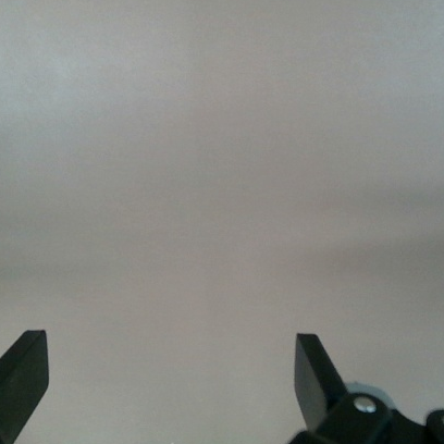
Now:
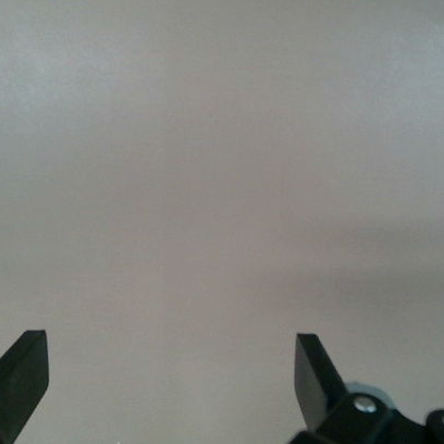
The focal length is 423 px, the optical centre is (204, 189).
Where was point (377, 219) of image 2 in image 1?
[429, 201]
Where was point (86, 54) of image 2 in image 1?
[107, 54]
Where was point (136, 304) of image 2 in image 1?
[179, 305]
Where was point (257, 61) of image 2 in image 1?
[286, 42]
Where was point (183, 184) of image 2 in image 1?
[218, 180]
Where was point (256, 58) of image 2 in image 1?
[285, 39]
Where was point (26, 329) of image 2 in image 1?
[73, 336]
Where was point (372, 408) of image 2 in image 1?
on the gripper
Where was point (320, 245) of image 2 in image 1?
[368, 233]
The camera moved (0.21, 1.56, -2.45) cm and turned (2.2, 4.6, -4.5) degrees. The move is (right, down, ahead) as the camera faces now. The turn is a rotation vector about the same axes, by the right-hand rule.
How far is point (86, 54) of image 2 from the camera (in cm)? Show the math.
Match in image 1: (107, 54)
Lens distortion: small
With the camera's turn undone = (107, 54) rotated by (-2.2, -4.6, 4.5) degrees = (82, 61)
Disparity in y = 61 - 54 = 7 px, too small to triangulate
Depth: about 55.0 cm
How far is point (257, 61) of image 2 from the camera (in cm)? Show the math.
Match in image 1: (286, 42)
Lens distortion: small
With the camera's turn undone = (286, 42) rotated by (-2.2, -4.6, 4.5) degrees = (261, 67)
Disparity in y = 67 - 61 = 6 px, too small to triangulate
Depth: about 54.7 cm
